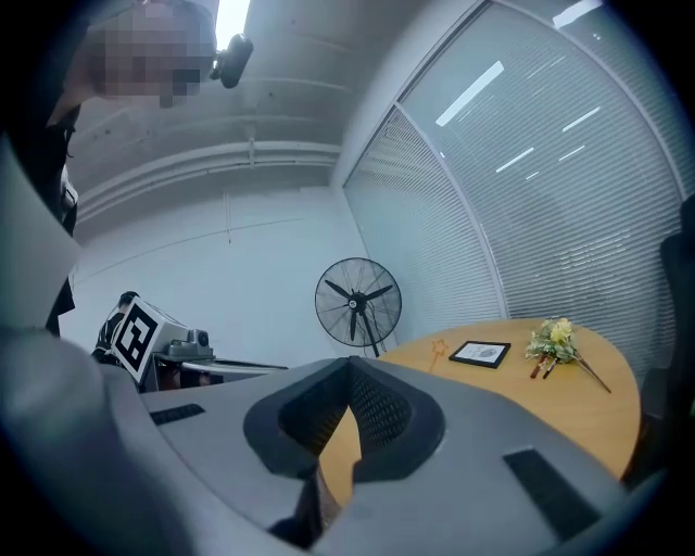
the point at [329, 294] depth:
1.47 m
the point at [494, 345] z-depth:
0.49 m
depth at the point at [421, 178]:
0.98 m
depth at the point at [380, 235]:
1.52 m
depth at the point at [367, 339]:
1.47 m
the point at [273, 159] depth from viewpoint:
1.44 m
